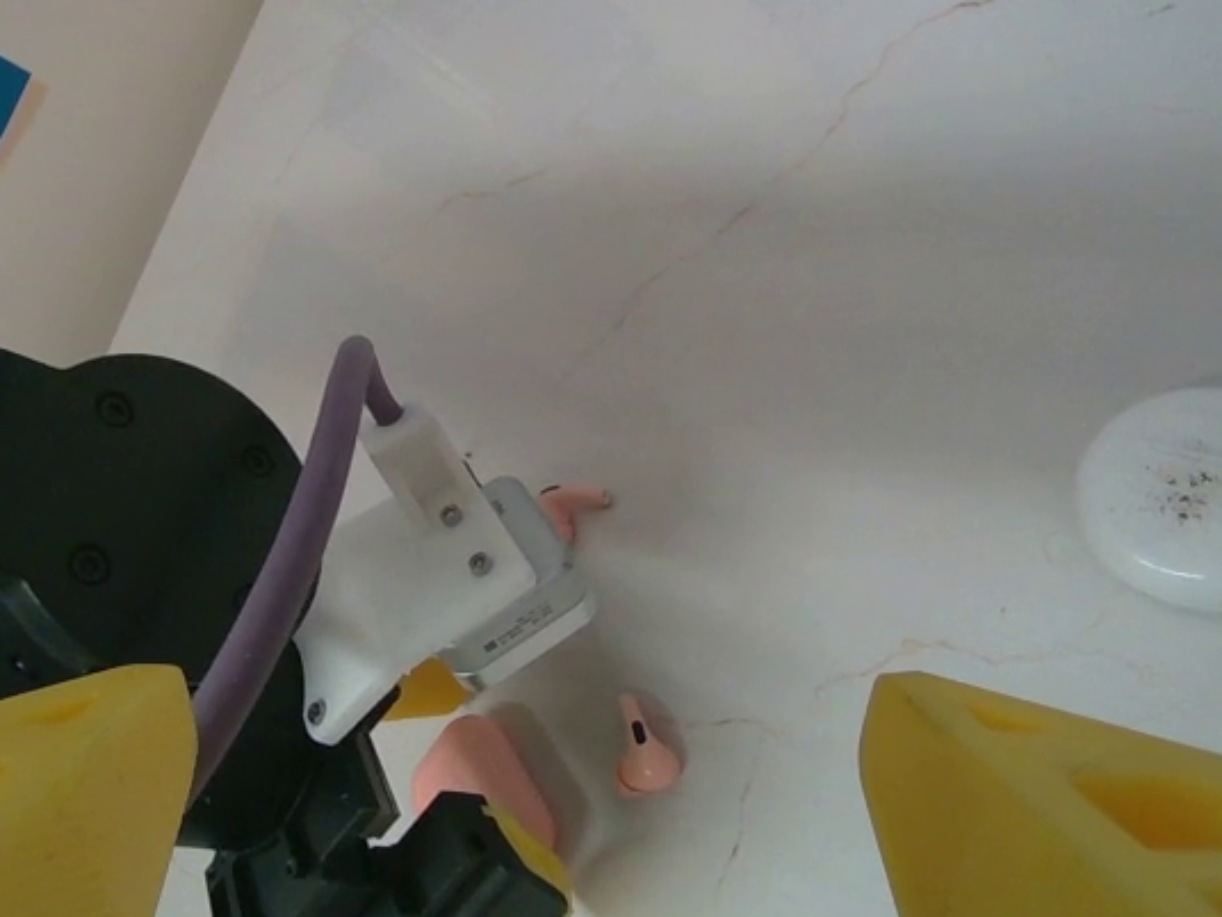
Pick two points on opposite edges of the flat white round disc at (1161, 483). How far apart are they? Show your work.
True size ≈ 4.6 cm
Edge pixels: (1161, 395), (1161, 601)
Size in the image = 601 - 395 = 206 px
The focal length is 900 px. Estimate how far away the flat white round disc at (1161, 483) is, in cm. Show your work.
Distance = focal length * true size / size in the image = 900 * 4.6 / 206 = 20.1 cm
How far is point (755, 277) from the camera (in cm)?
31.7
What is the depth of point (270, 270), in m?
0.590
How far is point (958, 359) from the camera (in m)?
0.256
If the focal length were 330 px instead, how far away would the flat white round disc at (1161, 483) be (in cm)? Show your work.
Distance = focal length * true size / size in the image = 330 * 4.6 / 206 = 7.4 cm
